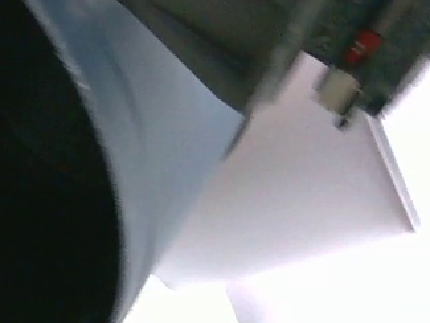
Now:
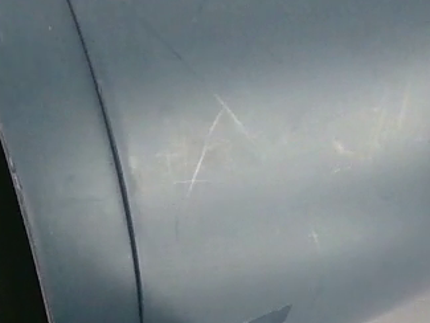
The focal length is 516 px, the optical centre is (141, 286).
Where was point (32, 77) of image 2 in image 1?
out of view
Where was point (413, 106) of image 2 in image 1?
out of view
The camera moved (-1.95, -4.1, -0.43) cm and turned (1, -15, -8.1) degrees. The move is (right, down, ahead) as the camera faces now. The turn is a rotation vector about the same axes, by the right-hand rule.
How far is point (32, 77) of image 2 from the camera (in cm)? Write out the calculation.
In image 1: out of view, so can't triangulate
Depth ≈ 10.0 cm
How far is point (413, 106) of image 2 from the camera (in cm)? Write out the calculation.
In image 1: out of view, so can't triangulate
Depth ≈ 13.2 cm
